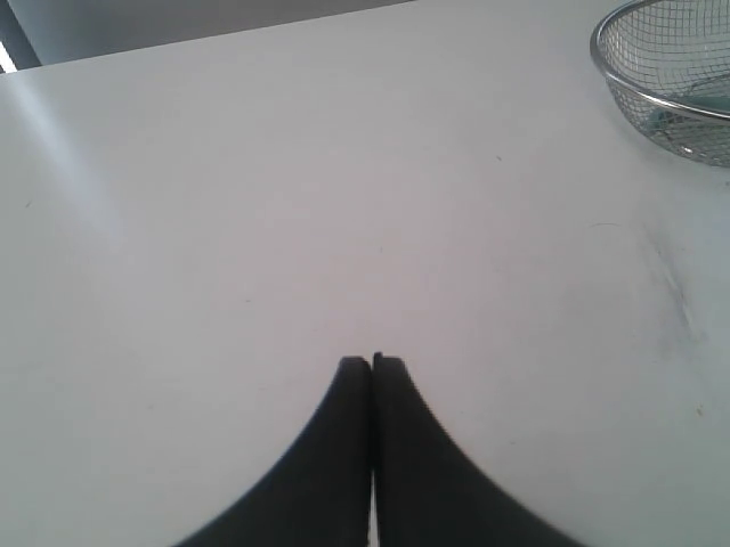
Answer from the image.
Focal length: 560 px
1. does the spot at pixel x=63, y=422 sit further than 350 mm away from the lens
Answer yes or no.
No.
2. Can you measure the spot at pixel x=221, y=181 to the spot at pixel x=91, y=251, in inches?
Roughly 4.0 in in a straight line.
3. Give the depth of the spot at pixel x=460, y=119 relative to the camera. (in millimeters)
The camera is 452 mm from the spot at pixel x=460, y=119.
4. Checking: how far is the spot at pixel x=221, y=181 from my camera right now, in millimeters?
The camera is 426 mm from the spot at pixel x=221, y=181.
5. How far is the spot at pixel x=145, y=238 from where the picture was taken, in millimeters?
382 mm or so.
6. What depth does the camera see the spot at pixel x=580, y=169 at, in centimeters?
Approximately 38.2 cm.
